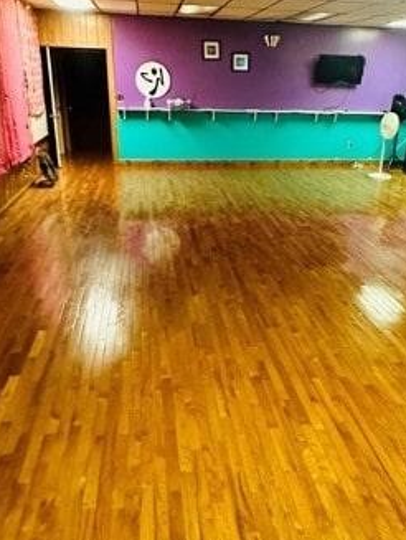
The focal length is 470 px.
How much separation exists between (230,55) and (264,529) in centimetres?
834

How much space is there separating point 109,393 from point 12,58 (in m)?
5.53

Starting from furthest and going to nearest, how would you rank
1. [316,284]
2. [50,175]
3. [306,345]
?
[50,175], [316,284], [306,345]

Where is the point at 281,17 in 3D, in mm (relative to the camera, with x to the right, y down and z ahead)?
(1344, -4187, 7592)

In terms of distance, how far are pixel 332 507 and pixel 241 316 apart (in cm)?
175

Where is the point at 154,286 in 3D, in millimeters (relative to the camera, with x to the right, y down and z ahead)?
(-378, 133, 4081)

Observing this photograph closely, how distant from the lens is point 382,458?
2204 mm

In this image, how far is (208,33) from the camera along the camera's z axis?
8.44m

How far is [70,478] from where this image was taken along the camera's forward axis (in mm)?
2198

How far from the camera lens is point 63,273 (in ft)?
14.5

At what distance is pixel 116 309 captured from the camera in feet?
12.2

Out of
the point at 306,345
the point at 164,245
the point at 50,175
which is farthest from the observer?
the point at 50,175

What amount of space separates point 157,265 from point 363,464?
283cm

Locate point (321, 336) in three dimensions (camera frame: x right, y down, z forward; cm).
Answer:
(86, 46, 327)

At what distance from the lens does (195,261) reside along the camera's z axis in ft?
15.2

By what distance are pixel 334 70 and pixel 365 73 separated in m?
0.79

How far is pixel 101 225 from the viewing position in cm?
576

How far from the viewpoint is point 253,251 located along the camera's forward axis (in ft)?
16.0

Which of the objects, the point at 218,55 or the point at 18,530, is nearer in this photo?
the point at 18,530

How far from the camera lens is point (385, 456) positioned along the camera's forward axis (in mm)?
2211

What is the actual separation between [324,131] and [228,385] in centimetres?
774

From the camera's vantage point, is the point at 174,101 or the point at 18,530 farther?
the point at 174,101

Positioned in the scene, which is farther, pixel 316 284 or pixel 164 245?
pixel 164 245
